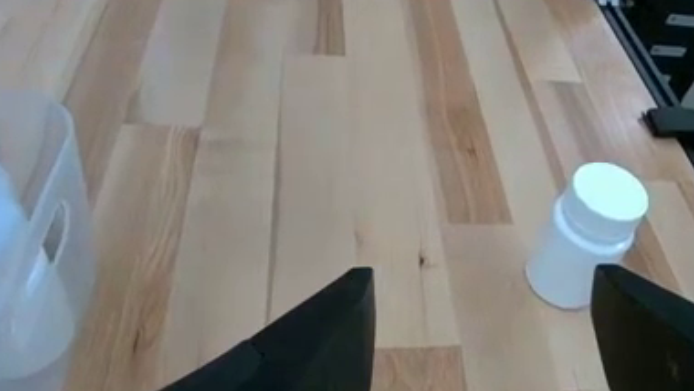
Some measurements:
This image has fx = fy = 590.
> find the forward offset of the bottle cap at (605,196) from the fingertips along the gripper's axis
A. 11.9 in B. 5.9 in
B
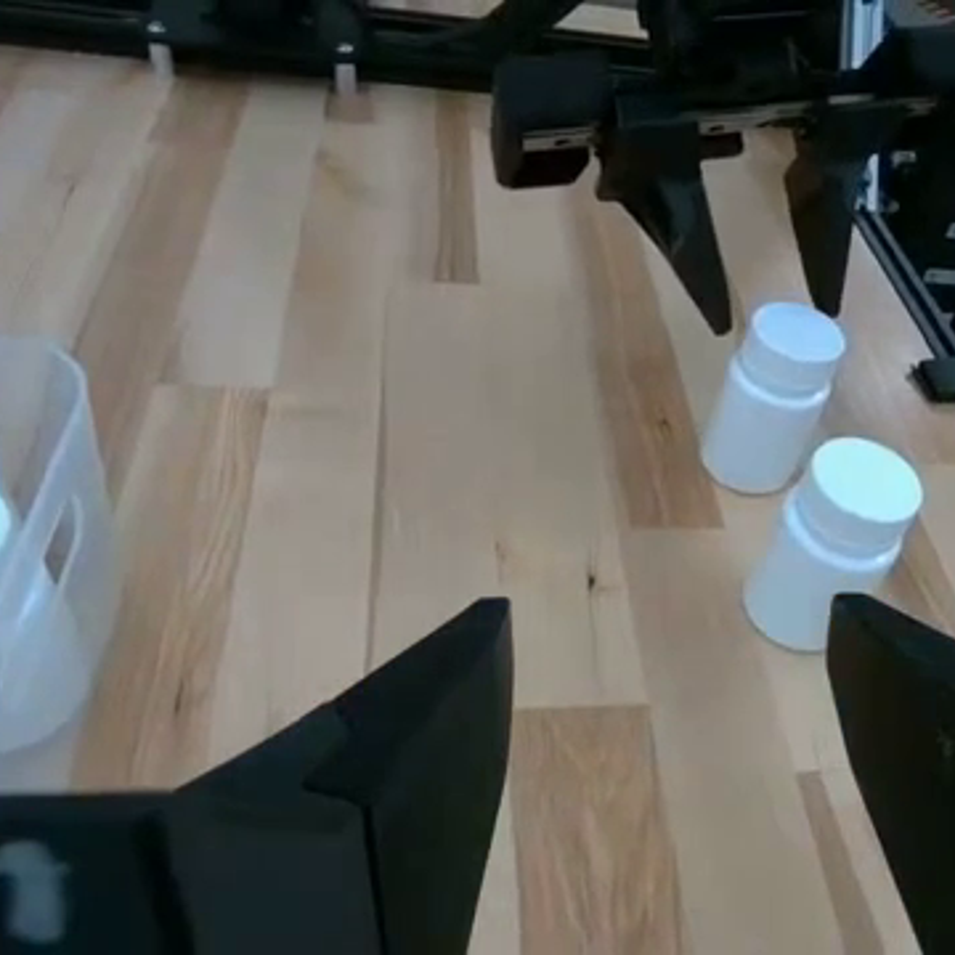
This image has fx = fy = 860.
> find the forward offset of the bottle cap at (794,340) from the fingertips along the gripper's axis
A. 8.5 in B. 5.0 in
A
